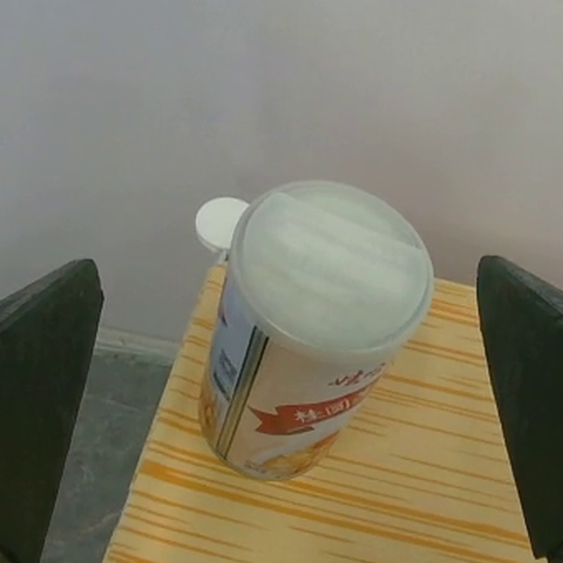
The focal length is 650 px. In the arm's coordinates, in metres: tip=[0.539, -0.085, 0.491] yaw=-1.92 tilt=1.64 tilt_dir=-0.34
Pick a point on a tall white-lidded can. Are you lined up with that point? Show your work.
Tall white-lidded can: at (319, 321)
Going straight down, the gripper lands at: (245, 505)
Offset right in the image ≈ 0.016 m
Offset up in the image ≈ 0.018 m
Image right, in the arm's axes = (cos(yaw), sin(yaw)) = (cos(-1.92), sin(-1.92)) = (-0.342, -0.940)
Image up, in the arm's axes = (-sin(yaw), cos(yaw)) = (0.940, -0.342)
Move = offset right × image right + offset up × image up = 0.016 × (-0.342, -0.940) + 0.018 × (0.940, -0.342) = (0.011, -0.021) m
New position = tip + move = (0.539, -0.085) + (0.011, -0.021) = (0.550, -0.106) m
Distance to move = √(0.011² + (-0.021)²) = 0.024 m
Lined up (within 0.02 m)? 0.024 ≥ 0.02, so no
